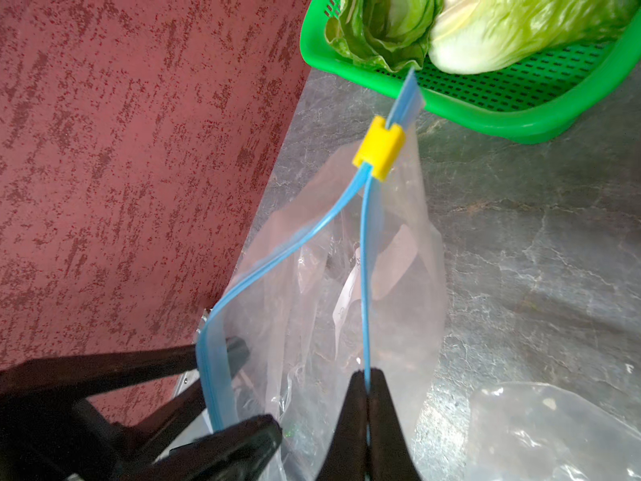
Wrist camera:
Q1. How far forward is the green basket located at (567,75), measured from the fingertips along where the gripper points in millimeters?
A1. about 223 mm

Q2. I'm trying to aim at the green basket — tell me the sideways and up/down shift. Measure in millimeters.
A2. 189 mm to the right, 100 mm up

